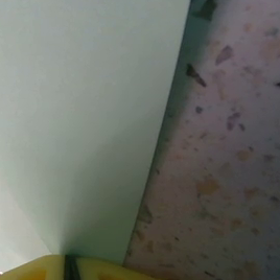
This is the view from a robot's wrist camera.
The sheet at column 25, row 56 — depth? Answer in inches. 3.0
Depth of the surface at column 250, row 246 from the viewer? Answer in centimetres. 7.4
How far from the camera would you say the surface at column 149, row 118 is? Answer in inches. 2.8
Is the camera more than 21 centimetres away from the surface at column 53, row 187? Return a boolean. false
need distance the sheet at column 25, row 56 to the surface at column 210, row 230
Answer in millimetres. 46
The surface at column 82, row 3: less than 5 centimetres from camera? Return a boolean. false
